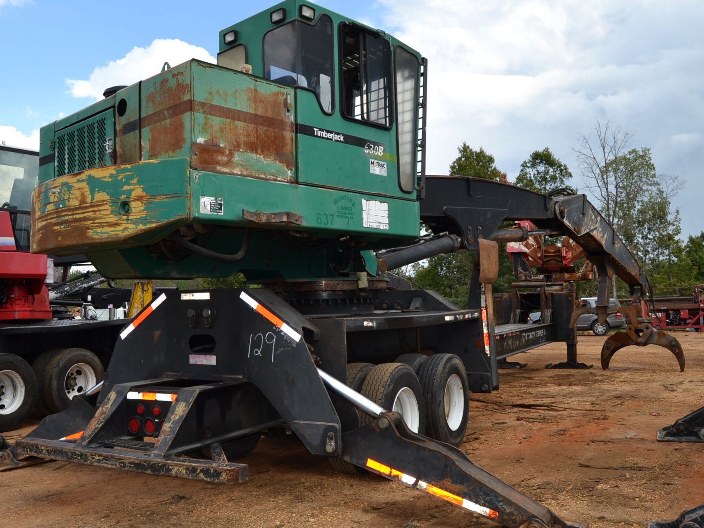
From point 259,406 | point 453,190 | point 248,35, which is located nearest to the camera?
point 259,406

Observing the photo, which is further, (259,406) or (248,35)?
(248,35)

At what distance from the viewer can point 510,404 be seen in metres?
9.49

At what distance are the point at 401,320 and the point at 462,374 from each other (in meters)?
1.14

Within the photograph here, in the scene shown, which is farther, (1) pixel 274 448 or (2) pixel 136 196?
(1) pixel 274 448

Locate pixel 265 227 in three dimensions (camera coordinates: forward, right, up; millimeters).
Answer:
(5302, -638, 268)

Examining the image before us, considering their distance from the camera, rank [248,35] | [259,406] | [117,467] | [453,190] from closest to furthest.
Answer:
1. [117,467]
2. [259,406]
3. [248,35]
4. [453,190]

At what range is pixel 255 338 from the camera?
5.37m

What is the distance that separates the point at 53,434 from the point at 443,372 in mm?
3438

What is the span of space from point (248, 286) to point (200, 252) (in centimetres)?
225

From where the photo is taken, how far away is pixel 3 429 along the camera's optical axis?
861 cm

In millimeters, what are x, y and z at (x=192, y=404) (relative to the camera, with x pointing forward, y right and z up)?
(4925, -1097, -967)

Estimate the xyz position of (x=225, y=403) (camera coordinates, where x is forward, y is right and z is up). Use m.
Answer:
(5.29, -0.94, -1.03)

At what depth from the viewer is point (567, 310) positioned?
13.0 meters

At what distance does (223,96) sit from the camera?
16.7 feet

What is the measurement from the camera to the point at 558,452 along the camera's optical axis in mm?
6643

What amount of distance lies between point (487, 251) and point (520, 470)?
318 cm

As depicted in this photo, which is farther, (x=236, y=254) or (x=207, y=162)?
(x=236, y=254)

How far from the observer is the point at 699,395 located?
9.98 meters

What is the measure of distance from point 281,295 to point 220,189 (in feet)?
6.54

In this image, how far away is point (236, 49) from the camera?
22.4ft

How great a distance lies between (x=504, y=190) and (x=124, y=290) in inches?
276

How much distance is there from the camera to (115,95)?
559cm
